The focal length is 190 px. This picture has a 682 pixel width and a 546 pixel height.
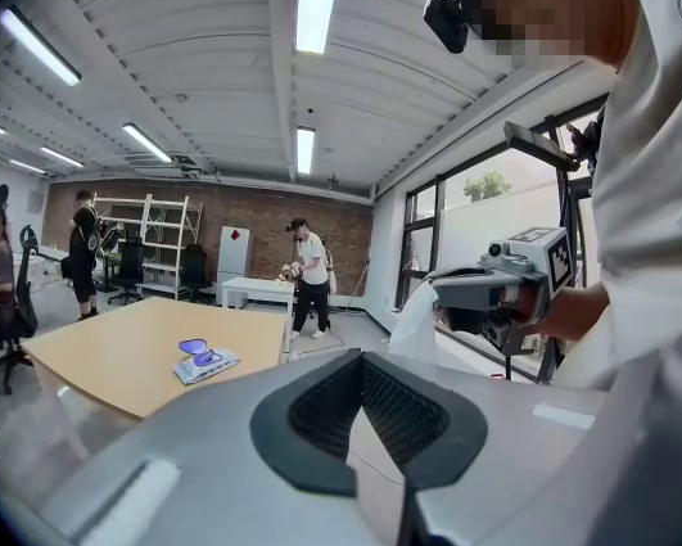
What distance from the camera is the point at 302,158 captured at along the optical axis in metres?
2.55

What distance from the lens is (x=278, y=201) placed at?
417.3cm

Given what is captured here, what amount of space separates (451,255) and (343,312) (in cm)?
281.7

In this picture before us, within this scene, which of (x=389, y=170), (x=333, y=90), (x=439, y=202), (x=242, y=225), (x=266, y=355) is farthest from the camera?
(x=242, y=225)

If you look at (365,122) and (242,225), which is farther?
(242,225)

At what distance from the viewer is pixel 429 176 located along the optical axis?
2.69 metres

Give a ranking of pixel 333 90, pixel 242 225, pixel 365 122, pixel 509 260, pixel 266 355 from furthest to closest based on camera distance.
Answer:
pixel 242 225
pixel 365 122
pixel 333 90
pixel 266 355
pixel 509 260

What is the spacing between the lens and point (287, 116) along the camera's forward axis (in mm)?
1827

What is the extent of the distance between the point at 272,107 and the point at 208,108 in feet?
3.11

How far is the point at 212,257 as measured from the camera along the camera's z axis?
4.02 m

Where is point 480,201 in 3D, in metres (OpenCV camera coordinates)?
(1.641, -0.838, 1.840)

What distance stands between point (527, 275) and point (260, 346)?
96.9cm

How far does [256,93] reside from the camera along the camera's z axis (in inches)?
64.28

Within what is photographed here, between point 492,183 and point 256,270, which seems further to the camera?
point 256,270

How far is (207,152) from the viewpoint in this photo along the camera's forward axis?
3.08 metres

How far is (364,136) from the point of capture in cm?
236.7

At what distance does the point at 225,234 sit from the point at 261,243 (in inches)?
34.98

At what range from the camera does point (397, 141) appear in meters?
2.36

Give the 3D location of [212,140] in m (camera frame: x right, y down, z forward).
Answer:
(-2.327, -2.264, 2.671)

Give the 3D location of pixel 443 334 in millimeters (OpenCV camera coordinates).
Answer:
(1312, 823, 2255)

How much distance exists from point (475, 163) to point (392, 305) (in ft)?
8.90

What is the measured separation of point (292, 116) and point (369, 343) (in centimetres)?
336.2
